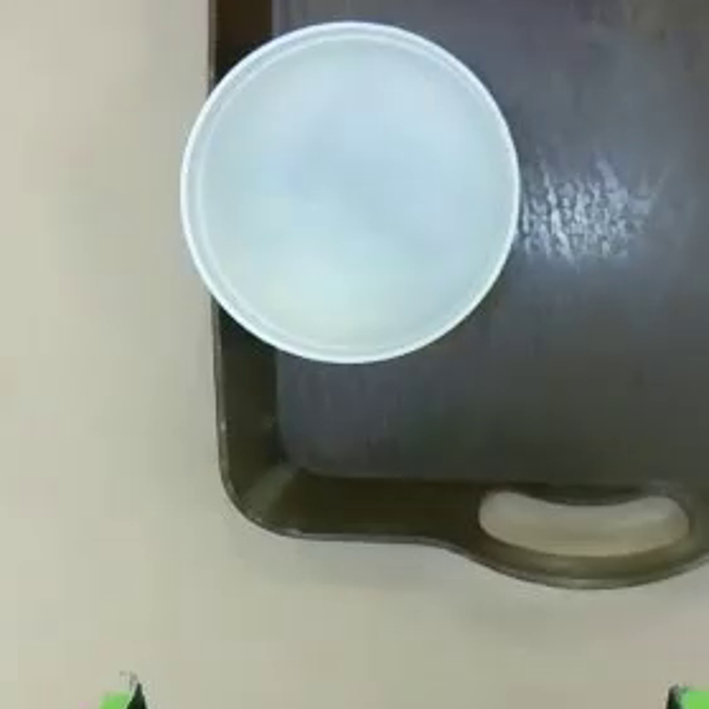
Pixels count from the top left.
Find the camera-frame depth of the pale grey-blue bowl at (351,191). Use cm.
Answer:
Looks like 33.9 cm.
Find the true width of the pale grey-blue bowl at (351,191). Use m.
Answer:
Approximately 0.117 m.
